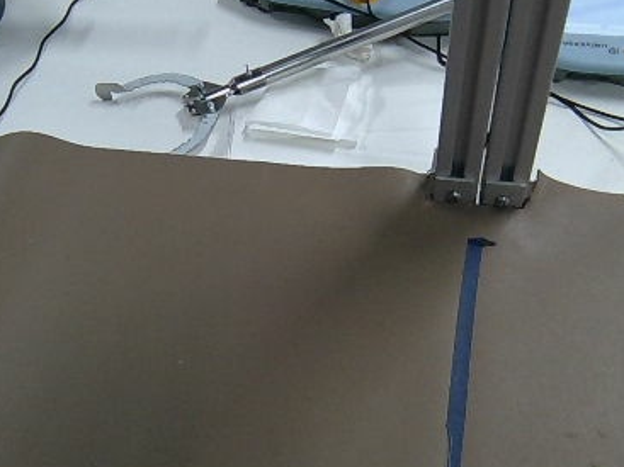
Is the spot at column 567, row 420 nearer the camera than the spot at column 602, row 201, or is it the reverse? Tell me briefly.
The spot at column 567, row 420, it seems.
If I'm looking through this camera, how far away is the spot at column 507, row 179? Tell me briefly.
Somewhere near 53.6 cm.
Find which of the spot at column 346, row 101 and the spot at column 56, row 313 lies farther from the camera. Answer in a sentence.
The spot at column 346, row 101 is more distant.
